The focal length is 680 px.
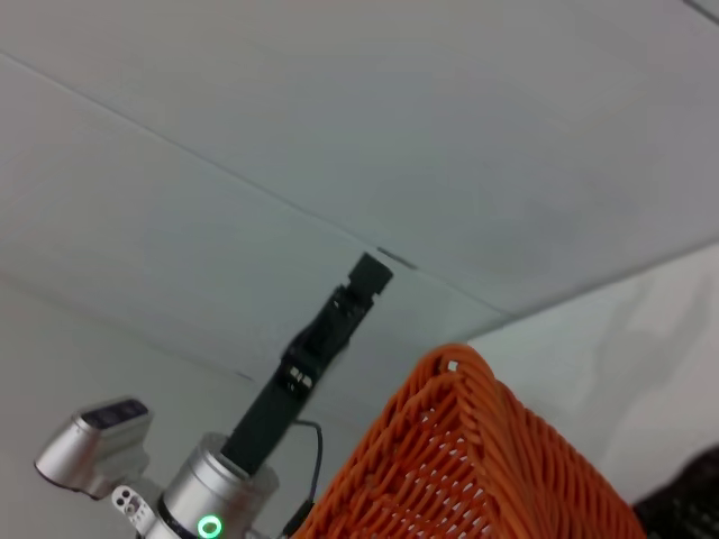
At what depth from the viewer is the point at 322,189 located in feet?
1.91

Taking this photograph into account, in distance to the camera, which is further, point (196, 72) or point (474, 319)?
point (474, 319)

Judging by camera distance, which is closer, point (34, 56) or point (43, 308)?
point (34, 56)

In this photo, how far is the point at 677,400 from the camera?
1.459ft

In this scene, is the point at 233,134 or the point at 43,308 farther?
the point at 43,308

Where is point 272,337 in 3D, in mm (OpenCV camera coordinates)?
(-118, 83, 849)

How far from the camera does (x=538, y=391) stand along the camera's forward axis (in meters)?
0.61

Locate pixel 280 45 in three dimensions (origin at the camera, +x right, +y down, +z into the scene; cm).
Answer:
(-6.0, -15.6, 47.1)

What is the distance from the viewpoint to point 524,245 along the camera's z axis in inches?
22.94

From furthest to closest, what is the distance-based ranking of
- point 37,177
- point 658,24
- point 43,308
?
1. point 43,308
2. point 37,177
3. point 658,24

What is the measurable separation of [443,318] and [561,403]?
0.619 ft

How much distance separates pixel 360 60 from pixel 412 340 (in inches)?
15.53

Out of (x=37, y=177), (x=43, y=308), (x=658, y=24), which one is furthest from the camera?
(x=43, y=308)

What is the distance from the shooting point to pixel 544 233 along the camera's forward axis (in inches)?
21.99

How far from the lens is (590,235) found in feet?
1.78

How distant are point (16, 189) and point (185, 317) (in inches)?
9.68

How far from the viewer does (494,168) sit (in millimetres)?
513

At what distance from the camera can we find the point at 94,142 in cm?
62.2

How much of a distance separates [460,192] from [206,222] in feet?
0.88

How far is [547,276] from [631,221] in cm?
11.1

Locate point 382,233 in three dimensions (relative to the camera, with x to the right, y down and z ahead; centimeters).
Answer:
(1.4, -3.4, 60.9)

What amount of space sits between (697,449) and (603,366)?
0.13 m

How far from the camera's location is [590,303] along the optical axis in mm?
595
